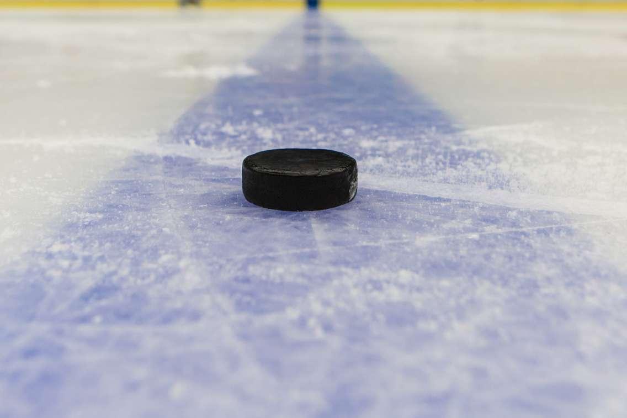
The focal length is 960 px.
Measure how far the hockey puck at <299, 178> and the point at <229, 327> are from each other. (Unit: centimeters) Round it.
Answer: 16
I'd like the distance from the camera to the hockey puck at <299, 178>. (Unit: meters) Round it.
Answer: 0.63
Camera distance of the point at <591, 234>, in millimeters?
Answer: 596
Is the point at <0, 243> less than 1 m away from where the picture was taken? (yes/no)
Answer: yes
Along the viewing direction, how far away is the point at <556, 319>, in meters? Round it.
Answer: 0.50
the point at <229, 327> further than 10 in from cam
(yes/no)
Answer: yes
